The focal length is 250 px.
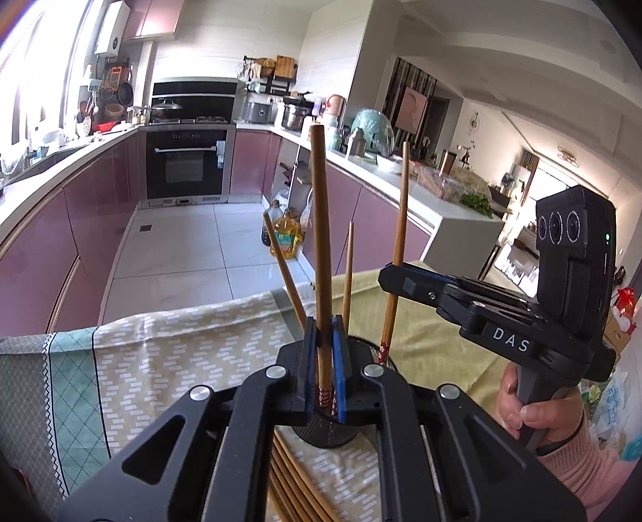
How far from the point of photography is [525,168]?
457.3 centimetres

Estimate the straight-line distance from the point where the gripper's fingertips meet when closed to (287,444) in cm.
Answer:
17.2

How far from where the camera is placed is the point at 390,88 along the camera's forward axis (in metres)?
2.724

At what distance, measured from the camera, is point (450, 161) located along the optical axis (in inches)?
43.57

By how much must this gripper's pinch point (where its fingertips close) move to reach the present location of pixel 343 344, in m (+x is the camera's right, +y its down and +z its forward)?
(0.009, -0.001, -0.035)

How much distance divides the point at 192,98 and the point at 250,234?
1.531 metres

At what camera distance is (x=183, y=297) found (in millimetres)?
1213

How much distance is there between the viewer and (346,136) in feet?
4.308

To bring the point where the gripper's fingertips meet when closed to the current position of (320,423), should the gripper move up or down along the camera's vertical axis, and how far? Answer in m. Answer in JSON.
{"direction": "down", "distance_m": 0.099}

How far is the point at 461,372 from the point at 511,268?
4.604 meters

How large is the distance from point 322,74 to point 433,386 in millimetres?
2287

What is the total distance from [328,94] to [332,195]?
1.106 m

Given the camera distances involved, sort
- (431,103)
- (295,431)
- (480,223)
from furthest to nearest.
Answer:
(431,103) > (480,223) > (295,431)

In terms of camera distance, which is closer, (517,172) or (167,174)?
(167,174)

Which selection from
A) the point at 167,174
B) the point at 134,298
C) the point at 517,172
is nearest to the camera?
the point at 134,298

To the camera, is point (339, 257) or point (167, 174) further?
point (167, 174)

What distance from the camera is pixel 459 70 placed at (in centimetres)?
231.6

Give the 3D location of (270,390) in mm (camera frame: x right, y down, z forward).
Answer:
(-17, 42, 70)

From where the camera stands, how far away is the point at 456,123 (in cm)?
348.3

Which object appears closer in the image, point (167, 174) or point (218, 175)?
point (167, 174)

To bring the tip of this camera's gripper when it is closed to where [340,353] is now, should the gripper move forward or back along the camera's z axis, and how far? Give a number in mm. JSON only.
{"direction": "back", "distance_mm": 40}

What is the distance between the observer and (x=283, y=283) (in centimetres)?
152.8

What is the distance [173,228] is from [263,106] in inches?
55.22

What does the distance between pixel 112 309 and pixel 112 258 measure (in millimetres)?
362

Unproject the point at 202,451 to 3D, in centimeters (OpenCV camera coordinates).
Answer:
(-3.3, 5.2, 4.6)

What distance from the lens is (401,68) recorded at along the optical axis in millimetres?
2588

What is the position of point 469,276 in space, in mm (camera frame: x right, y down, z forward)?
(701, 76, 1029)
